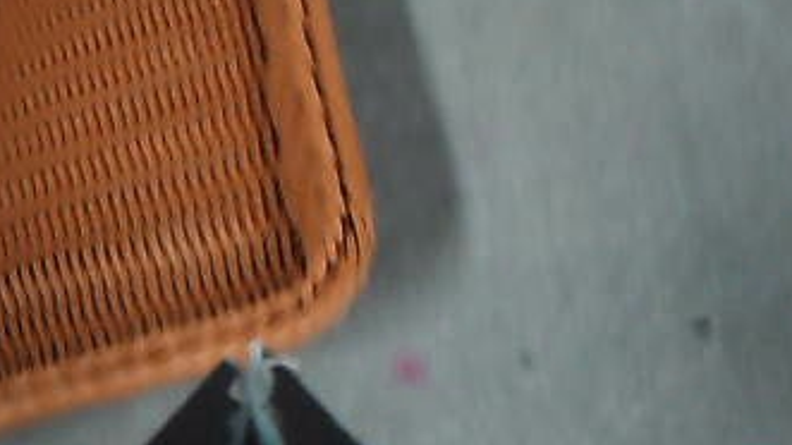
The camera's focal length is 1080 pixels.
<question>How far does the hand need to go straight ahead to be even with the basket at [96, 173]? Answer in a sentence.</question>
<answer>The approach-axis offset between the TCP and the basket at [96, 173] is 10.9 in.</answer>
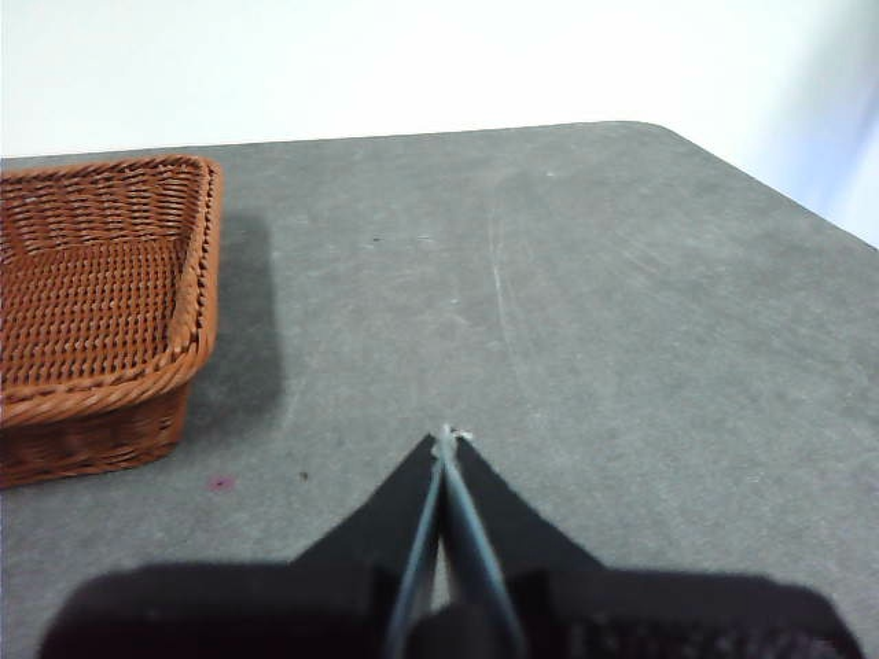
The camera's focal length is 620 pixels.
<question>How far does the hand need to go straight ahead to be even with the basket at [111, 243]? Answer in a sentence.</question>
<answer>The approach-axis offset between the TCP and the basket at [111, 243] is 12.6 in.</answer>
